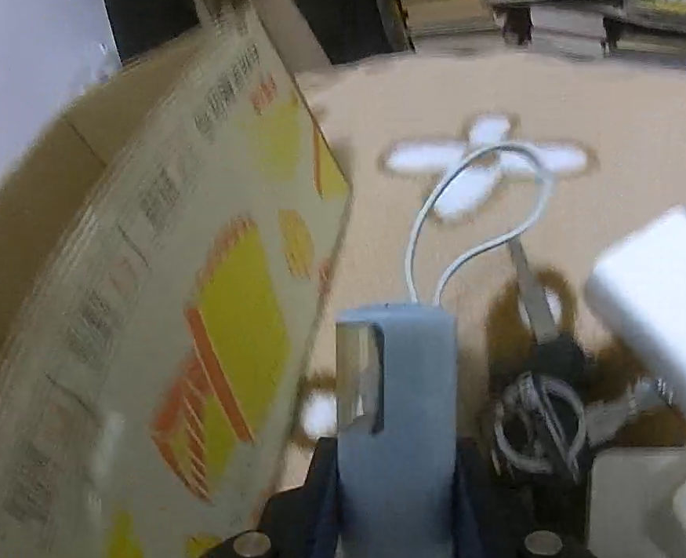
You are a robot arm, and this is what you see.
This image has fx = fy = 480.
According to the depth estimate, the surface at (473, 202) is 22.3 cm from the camera.
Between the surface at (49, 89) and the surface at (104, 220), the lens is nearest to the surface at (104, 220).
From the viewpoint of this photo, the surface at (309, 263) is 20.3 cm away.
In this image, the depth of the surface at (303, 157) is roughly 20.5 cm.
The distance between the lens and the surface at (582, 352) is 15.5 cm.
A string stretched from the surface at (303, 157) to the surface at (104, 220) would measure 11.4 cm.
